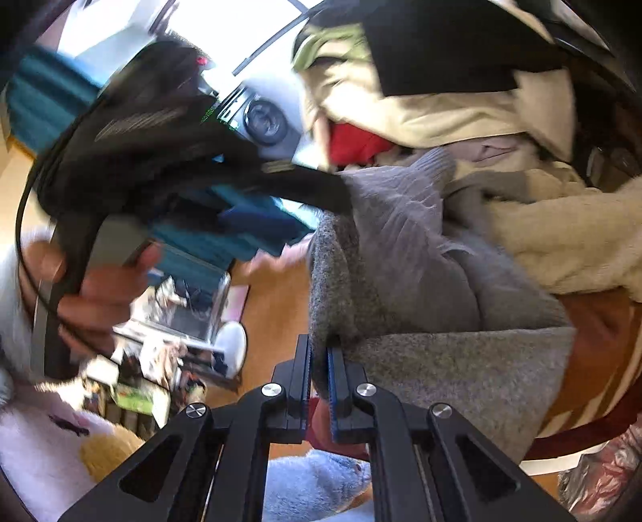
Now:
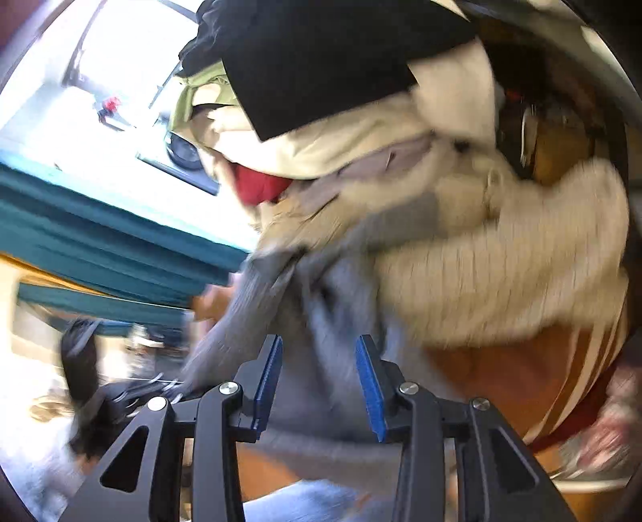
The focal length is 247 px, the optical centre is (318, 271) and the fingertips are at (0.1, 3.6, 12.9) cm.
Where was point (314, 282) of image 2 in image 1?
[443, 205]
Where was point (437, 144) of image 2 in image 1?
[523, 147]
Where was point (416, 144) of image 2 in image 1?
[506, 143]
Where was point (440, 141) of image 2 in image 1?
[525, 146]
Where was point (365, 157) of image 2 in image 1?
[464, 141]
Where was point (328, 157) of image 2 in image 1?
[432, 133]
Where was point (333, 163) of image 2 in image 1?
[436, 139]
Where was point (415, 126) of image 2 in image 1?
[510, 125]
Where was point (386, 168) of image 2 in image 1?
[478, 158]
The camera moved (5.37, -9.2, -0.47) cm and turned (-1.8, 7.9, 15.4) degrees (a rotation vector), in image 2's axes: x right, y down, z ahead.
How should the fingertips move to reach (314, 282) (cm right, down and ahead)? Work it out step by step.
In image 1: (443, 205)
Lens distortion: too large to triangulate
Depth: about 22.2 cm
Right of the camera = (x - centre x) * depth / focal length = (314 - 318) * 22.2 / 247 = -0.4 cm
Down from the camera = (y - centre y) * depth / focal length = (282 - 271) * 22.2 / 247 = 1.0 cm
From the fingertips = (right, down, depth) - fingertips = (-0.4, 1.0, 22.2) - (0.1, 3.6, 12.9) = (-0.5, -2.6, 9.3) cm
Between the fingers? no
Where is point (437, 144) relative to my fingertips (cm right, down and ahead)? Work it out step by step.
In image 1: (523, 147)
Lens distortion: too large to triangulate
Depth: about 24.4 cm
Right of the camera: about 14.3 cm
Down from the camera: about -15.3 cm
From the fingertips = (right, down, depth) - fingertips = (14.3, -15.3, 24.4) - (0.1, 3.6, 12.9) = (14.2, -18.9, 11.5) cm
Between the fingers? no
